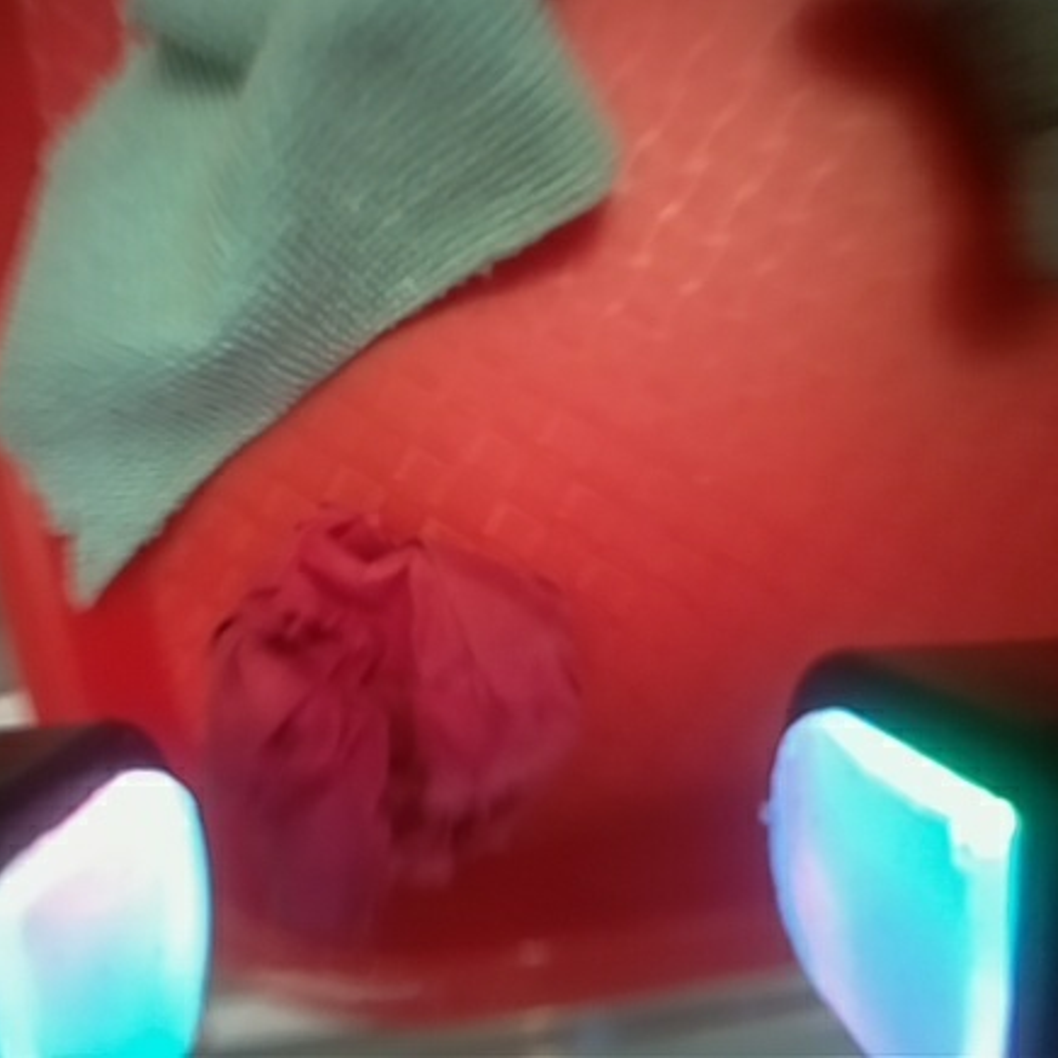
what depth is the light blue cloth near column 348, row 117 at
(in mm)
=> The light blue cloth near column 348, row 117 lies at roughly 97 millimeters from the camera.
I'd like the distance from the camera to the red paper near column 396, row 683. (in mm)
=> The red paper near column 396, row 683 lies at roughly 95 millimeters from the camera.
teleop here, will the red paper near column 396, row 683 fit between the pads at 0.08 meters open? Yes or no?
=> yes
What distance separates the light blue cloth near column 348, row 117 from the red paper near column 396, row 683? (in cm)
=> Taking depth into account, the light blue cloth near column 348, row 117 and the red paper near column 396, row 683 are 6.9 centimeters apart.
